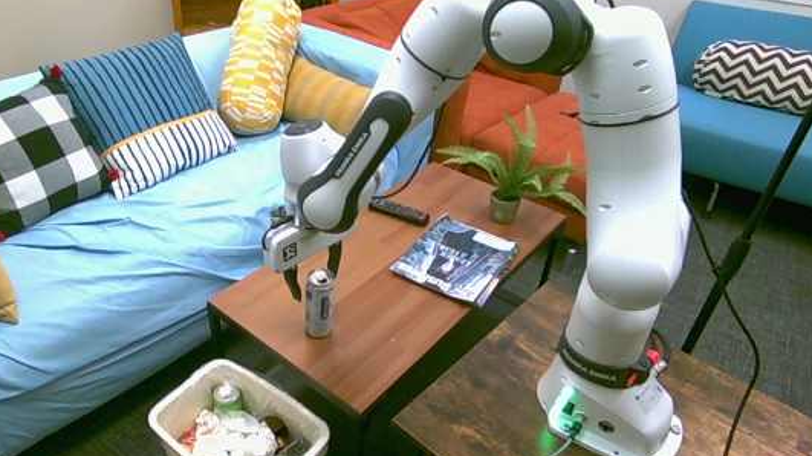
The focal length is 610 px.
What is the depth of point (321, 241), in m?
1.127
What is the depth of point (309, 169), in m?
1.001
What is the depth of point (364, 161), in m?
0.865
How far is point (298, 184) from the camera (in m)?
1.019
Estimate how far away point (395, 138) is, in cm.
83.7
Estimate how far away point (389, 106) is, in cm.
82.0
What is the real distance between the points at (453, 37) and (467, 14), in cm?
3.2
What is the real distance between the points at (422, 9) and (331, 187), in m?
0.275
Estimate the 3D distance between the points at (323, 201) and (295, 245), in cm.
19.9
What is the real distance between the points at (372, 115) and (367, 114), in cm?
0.8
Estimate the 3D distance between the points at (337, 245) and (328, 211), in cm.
26.8
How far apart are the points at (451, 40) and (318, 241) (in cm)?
46.9
